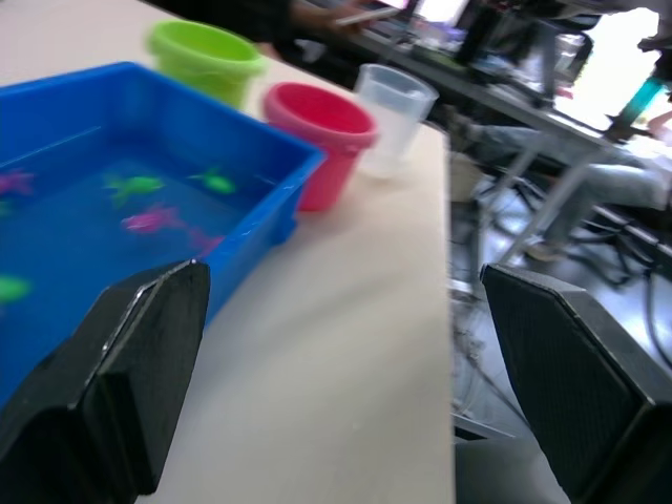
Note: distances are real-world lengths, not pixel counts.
line length pixel <131, 100> to pixel <400, 45>:
98.4 cm
d(pixel <398, 28>, pixel <536, 278>):
133.9 cm
distance to pixel <398, 28> minus distance to pixel <131, 100>:
89.2 cm
straight-line distance pixel <232, 328> to pixel <313, 16>:
106.4 cm
camera range to pixel <232, 328>:
24.3 cm
